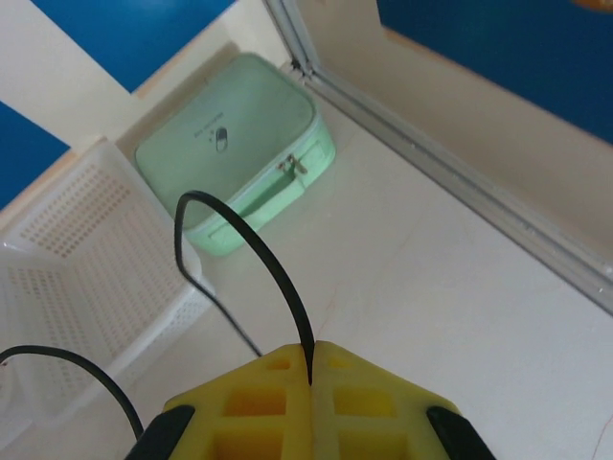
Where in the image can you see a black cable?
(260, 249)

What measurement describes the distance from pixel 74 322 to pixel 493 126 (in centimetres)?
63.2

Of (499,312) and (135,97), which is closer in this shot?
(499,312)

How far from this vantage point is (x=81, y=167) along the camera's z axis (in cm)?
59.2

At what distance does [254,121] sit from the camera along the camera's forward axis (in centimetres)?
51.4

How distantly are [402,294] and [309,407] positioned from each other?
0.394 m

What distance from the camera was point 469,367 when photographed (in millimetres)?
384

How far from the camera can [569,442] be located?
1.097 ft

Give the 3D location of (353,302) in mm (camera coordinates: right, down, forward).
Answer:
(59, 87, 455)

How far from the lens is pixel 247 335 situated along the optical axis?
48.7 cm

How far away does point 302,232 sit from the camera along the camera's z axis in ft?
1.703

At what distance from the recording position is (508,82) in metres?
0.345

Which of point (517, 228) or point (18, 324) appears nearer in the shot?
point (517, 228)

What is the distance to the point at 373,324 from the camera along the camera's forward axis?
0.437 metres

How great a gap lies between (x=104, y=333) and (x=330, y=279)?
358 mm

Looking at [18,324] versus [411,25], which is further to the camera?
[18,324]

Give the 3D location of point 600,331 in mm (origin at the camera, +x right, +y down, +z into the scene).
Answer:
(283, 97, 358)

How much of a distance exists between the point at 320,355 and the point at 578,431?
381 millimetres
